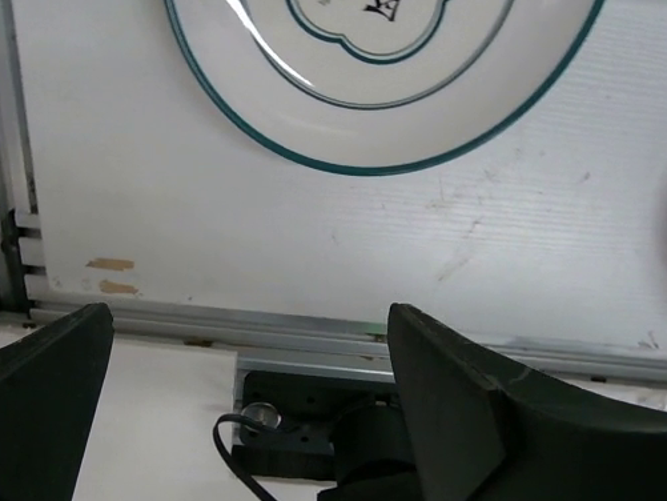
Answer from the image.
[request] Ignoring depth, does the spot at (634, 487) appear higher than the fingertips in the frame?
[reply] No.
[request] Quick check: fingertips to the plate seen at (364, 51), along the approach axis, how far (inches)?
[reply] Approximately 6.3 inches.
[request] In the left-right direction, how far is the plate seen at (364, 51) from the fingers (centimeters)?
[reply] Looks like 5.5 centimeters to the right.
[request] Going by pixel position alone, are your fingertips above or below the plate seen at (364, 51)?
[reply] The fingertips appear below the plate seen at (364, 51) in the shot.
